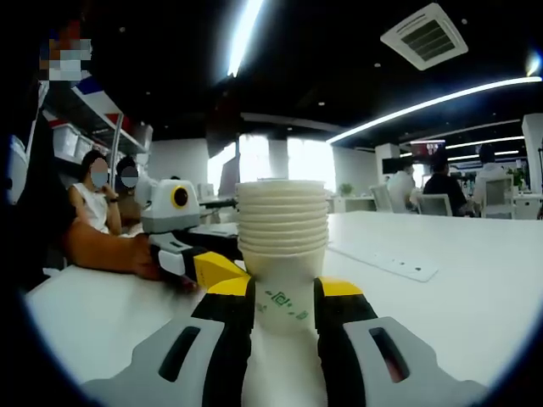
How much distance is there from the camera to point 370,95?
292.3cm

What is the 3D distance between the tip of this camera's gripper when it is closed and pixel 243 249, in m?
0.043

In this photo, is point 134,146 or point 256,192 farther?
point 134,146

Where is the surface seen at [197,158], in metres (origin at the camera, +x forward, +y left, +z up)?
(4.502, 2.329, 1.054)

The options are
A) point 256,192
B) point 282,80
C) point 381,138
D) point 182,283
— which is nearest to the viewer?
point 256,192

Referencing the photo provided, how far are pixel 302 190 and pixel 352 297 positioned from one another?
0.240 feet

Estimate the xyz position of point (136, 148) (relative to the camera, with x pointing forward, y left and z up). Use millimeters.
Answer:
(2262, 2507, 833)

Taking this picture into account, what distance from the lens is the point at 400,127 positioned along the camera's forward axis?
4.344 m

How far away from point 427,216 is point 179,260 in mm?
894

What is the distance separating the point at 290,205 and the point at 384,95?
395.5 centimetres

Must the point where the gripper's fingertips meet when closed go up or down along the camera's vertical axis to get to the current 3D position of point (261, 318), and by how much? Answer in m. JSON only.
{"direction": "down", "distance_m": 0.053}

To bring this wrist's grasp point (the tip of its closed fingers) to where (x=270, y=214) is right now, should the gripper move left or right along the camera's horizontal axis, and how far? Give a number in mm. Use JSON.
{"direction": "left", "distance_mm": 19}

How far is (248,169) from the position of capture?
4.878 meters

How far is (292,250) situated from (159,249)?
0.416 ft

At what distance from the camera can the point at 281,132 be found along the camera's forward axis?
521.9 cm

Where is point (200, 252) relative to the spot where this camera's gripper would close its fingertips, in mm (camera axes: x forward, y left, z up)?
(8, 80, 9)

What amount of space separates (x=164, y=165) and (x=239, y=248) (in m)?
5.251

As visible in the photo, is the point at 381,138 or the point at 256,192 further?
the point at 381,138

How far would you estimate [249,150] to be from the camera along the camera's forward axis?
491.4 cm

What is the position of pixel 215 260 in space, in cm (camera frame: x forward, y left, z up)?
(12.8, 5.2, -5.0)

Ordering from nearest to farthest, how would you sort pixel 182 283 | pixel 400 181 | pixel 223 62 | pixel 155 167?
1. pixel 182 283
2. pixel 400 181
3. pixel 223 62
4. pixel 155 167

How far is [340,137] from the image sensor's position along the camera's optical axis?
5272 mm

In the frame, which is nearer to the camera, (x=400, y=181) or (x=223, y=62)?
(x=400, y=181)

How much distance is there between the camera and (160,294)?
172 mm

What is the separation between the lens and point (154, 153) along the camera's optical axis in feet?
13.363

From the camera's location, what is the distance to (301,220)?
11.5 centimetres

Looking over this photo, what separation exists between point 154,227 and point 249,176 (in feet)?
15.712
